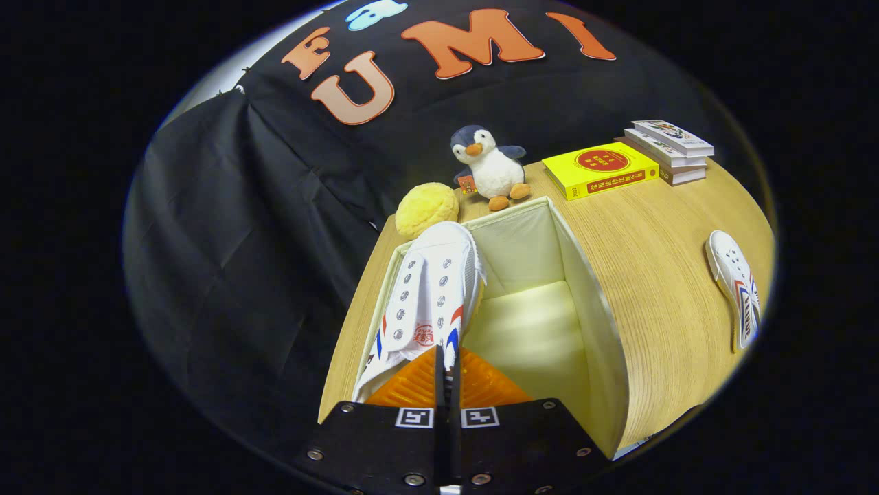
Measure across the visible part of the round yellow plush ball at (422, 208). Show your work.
Physical span: about 15.6 cm
Edges: (395, 220), (455, 195)
Span in the image = sqrt((455 - 395)^2 + (220 - 195)^2) = 65 px
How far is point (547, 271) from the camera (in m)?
0.295
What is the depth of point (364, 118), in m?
0.639
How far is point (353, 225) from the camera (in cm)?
91.7
